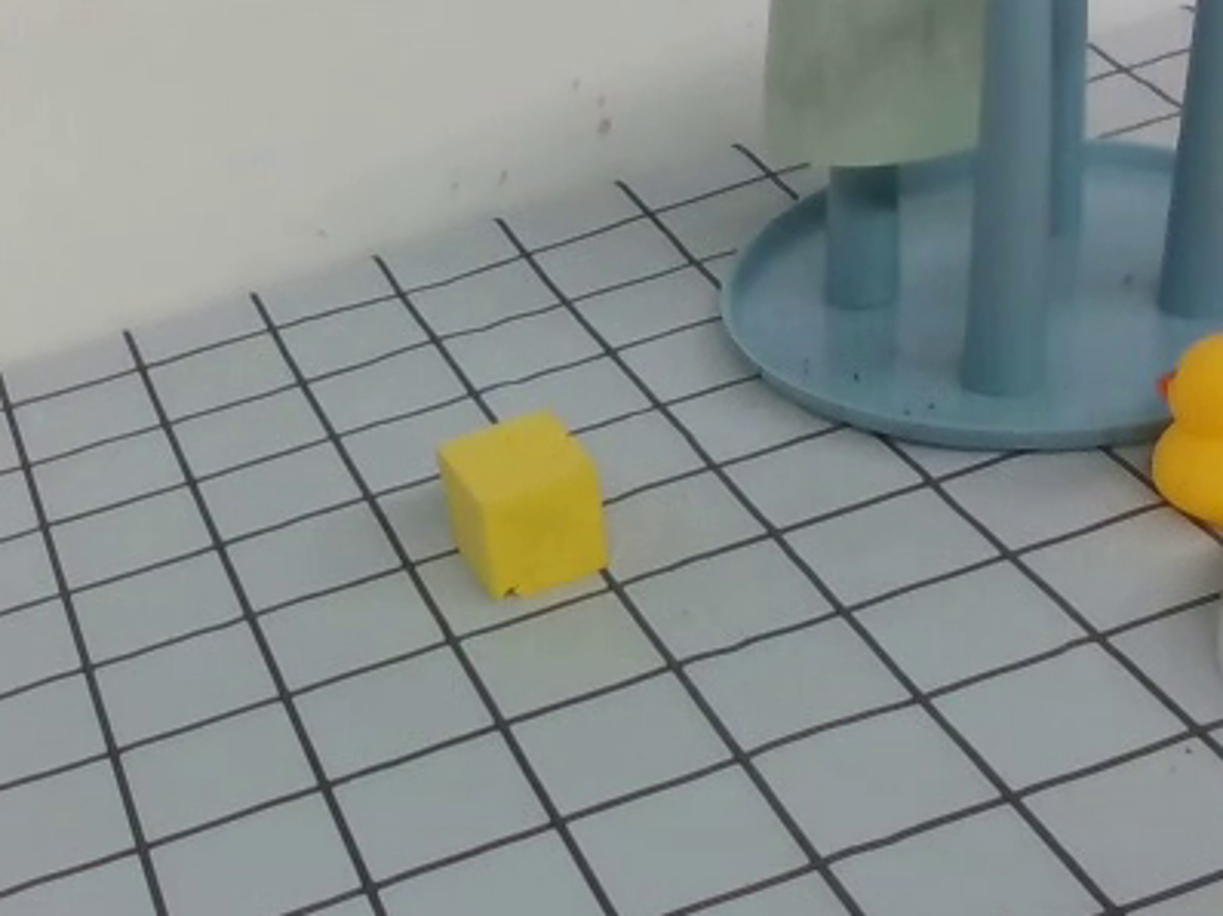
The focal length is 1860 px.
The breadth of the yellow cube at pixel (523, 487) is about 4.6cm.
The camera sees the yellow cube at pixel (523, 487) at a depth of 52.1cm.
